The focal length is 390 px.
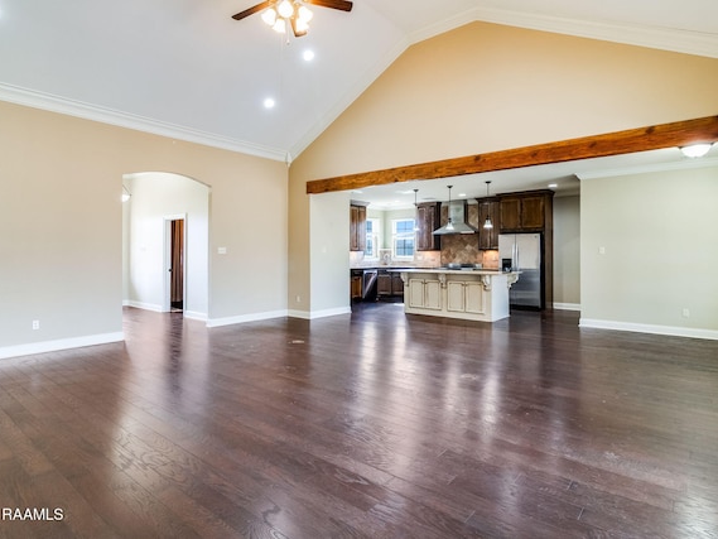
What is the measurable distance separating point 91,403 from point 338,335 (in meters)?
3.46

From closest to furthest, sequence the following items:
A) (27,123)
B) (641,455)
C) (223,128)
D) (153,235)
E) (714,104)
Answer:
1. (641,455)
2. (714,104)
3. (27,123)
4. (223,128)
5. (153,235)

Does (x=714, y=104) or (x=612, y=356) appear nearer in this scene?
(x=714, y=104)

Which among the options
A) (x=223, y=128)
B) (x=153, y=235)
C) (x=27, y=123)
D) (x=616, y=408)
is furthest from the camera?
(x=153, y=235)

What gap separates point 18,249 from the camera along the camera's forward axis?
4.71 m

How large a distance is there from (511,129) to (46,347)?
6.66 meters

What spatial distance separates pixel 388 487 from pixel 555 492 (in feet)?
2.86

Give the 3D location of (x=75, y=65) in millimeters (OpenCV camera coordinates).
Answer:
(-3344, -2406, 4566)

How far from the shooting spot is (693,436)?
107 inches

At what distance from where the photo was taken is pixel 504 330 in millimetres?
6580

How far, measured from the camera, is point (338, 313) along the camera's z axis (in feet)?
27.2

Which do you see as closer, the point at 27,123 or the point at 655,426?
the point at 655,426

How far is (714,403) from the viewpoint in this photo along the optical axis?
10.9 feet

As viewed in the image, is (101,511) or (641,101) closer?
(101,511)

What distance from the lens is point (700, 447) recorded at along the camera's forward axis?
2.57 meters

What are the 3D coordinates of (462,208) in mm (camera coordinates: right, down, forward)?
(2680, -1574, 10197)

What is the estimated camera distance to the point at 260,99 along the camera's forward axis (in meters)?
6.15

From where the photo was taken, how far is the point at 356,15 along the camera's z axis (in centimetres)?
533

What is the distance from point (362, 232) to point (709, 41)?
798cm

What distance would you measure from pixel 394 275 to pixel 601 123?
7.38 metres

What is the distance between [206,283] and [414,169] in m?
4.48

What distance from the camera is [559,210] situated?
923 cm

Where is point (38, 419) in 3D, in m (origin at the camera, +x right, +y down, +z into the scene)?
(-2.41, 1.13, 2.91)
